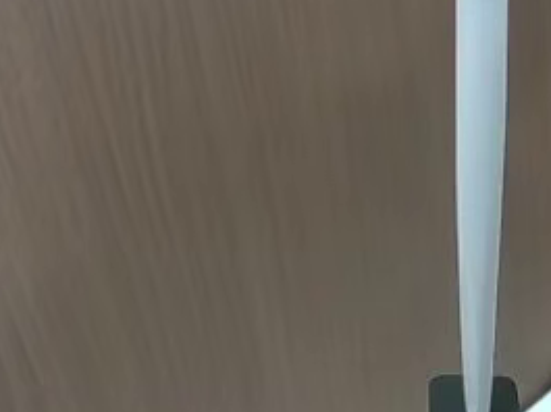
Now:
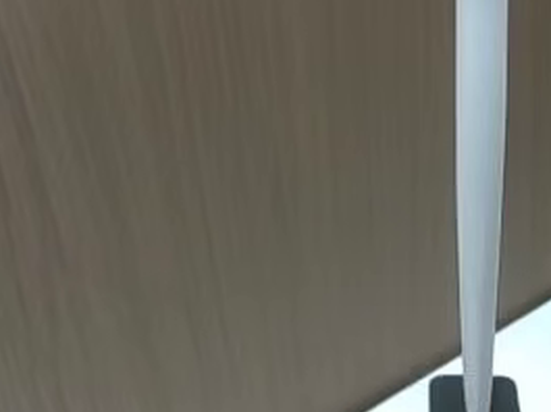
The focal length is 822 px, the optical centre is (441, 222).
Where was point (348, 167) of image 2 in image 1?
[306, 356]
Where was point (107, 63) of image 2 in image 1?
[99, 318]
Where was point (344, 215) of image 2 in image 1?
[307, 396]
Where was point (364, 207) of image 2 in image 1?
[324, 385]
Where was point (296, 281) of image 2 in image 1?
out of view
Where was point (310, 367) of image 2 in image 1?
out of view
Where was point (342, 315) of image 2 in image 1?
out of view
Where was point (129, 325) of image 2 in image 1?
out of view
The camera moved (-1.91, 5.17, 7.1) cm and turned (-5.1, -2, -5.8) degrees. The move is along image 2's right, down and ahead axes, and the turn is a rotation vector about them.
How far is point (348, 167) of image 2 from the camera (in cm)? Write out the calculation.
Match in image 1: (306, 356)
Lens distortion: small
Corrected for the turn = (306, 356) rotated by (5.1, 2, 5.8) degrees = (327, 269)
Shift in y = 269 - 167 = 102 px
Pixels from centre = 269 - 222 = 47 px
Depth = (focal length * move down - pixels from centre * move ahead) / shift = (822 * 5.17 - 47 * 7.1) / 102 = (4249.74 - 333.7) / 102 = 3916.04 / 102 = 38.4 cm
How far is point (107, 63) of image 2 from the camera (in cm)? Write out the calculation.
Match in image 1: (99, 318)
Lens distortion: small
Corrected for the turn = (99, 318) rotated by (5.1, 2, 5.8) degrees = (130, 211)
Shift in y = 211 - 63 = 148 px
Pixels from centre = 211 - 222 = -11 px
Depth = (focal length * move down - pixels from centre * move ahead) / shift = (822 * 5.17 - (-11) * 7.1) / 148 = (4249.74 - (-78.1)) / 148 = 4327.84 / 148 = 29.2 cm
